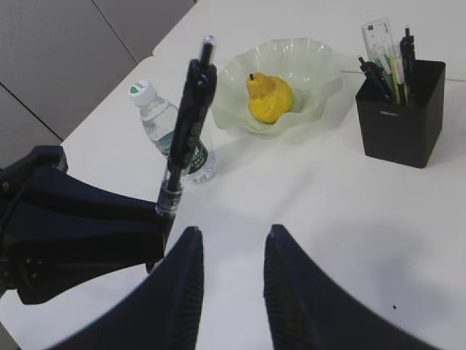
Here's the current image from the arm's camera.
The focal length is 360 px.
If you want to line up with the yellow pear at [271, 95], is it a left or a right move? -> Right
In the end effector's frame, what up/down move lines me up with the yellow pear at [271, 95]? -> Down: 0.062 m
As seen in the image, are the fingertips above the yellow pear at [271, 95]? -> No
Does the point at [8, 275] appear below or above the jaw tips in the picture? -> Below
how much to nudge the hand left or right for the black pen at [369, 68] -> Right: 0.167 m
